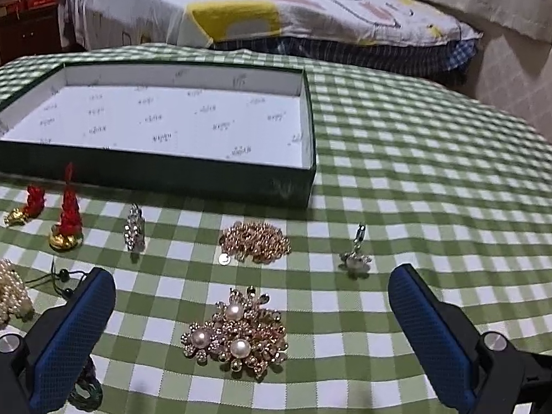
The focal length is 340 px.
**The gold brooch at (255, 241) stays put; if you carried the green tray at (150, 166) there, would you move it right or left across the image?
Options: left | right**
right

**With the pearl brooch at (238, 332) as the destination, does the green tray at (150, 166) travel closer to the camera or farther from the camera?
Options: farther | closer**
closer

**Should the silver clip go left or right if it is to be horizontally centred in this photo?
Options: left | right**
right

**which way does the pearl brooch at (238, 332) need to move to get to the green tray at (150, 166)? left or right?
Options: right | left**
left

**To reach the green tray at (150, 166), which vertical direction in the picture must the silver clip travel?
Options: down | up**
up

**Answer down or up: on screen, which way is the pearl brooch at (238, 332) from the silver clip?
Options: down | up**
down

